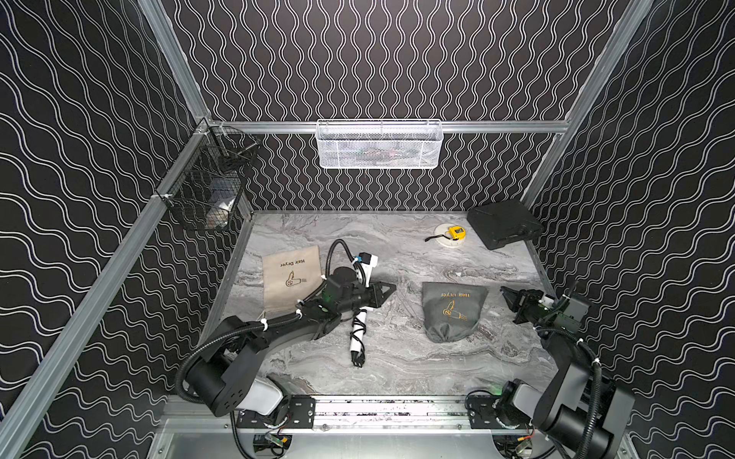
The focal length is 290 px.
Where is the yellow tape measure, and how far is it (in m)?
(458, 232), 1.128 m
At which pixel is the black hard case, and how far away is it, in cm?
(513, 220), 114.3 cm
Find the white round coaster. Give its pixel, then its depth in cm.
(442, 229), 116.8 cm
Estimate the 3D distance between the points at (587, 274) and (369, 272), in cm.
67.3
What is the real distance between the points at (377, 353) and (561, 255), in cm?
72.0
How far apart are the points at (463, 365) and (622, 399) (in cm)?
45.5
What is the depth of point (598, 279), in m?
0.82
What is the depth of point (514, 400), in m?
0.65
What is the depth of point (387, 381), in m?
0.81
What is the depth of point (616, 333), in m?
0.76
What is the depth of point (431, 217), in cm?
122.1
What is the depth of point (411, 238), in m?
1.15
